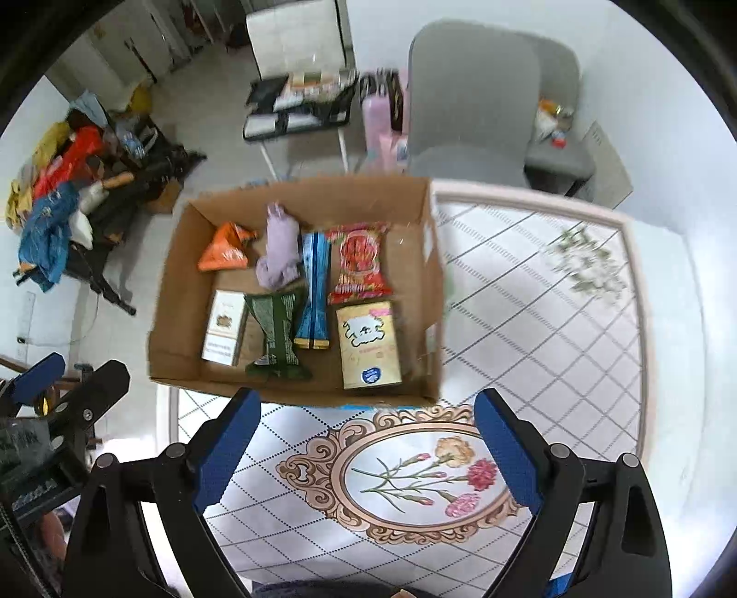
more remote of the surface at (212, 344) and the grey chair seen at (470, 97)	The grey chair seen at (470, 97)
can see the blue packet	True
